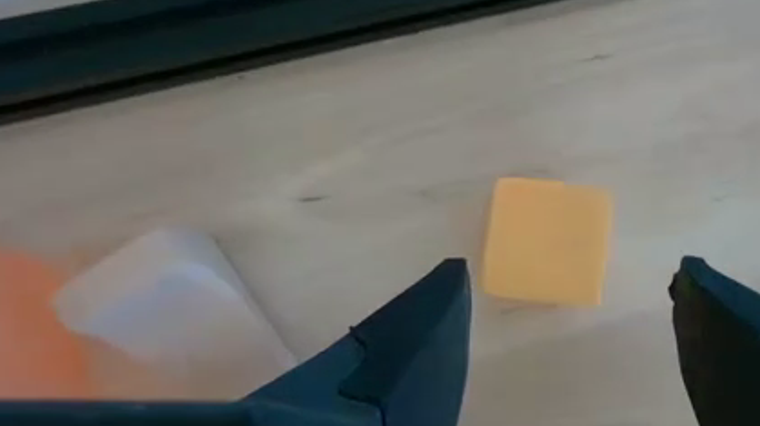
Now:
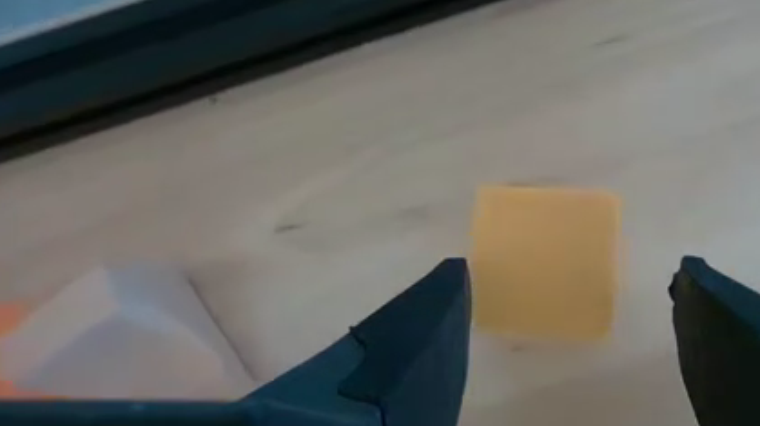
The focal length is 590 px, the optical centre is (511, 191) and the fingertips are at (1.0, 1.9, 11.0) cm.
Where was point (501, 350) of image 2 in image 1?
[501, 312]
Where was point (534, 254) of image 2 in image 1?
[543, 238]
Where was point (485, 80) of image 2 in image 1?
[488, 82]
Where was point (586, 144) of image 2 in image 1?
[572, 143]
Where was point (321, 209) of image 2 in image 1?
[340, 185]
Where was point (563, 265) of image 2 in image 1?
[568, 247]
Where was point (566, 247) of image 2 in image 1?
[570, 232]
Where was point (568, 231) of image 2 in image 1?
[571, 220]
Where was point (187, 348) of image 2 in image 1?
[229, 304]
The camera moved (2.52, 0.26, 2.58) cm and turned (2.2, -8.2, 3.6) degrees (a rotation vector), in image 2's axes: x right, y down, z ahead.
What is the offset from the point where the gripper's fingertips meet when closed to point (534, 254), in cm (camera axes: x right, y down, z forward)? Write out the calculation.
In image 1: (543, 238)
Lens distortion: small
With the camera's turn undone = (543, 238) rotated by (-2.2, 8.2, -3.6) degrees = (633, 257)
Parallax in x = 633 − 534 = 99 px
Pixels from centre = 633 − 511 = 122 px
Depth = (focal length × move right − pixels from centre × move ahead) ÷ parallax = (590 × 2.52 − 122 × 2.58) ÷ 99 = (1486.8 − 314.76) ÷ 99 = 1172.04 ÷ 99 = 11.8 cm
Right of the camera = (x − centre x) × depth ÷ focal length = (534 − 511) × 11.8 ÷ 590 = 0.5 cm
Down from the camera = (y − centre y) × depth ÷ focal length = (254 − 191) × 11.8 ÷ 590 = 1.3 cm
Offset = (right, down, depth) − fingertips = (0.5, 1.3, 11.8) − (1.0, 1.9, 11.0) = (-0.5, -0.6, 0.8) cm
Between the fingers? maybe
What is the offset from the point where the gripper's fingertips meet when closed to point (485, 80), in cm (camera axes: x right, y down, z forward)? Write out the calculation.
In image 1: (488, 82)
Lens distortion: small
With the camera's turn undone = (488, 82) rotated by (-2.2, 8.2, -3.6) degrees = (566, 104)
Parallax in x = 566 − 485 = 81 px
Pixels from centre = 566 − 511 = 55 px
Depth = (focal length × move right − pixels from centre × move ahead) ÷ parallax = (590 × 2.52 − 55 × 2.58) ÷ 81 = (1486.8 − 141.9) ÷ 81 = 1344.9 ÷ 81 = 16.6 cm
Right of the camera = (x − centre x) × depth ÷ focal length = (485 − 511) × 16.6 ÷ 590 = -0.7 cm
Down from the camera = (y − centre y) × depth ÷ focal length = (80 − 191) × 16.6 ÷ 590 = -3.1 cm
Offset = (right, down, depth) − fingertips = (-0.7, -3.1, 16.6) − (1.0, 1.9, 11.0) = (-1.7, -5.0, 5.6) cm
Between the fingers? no
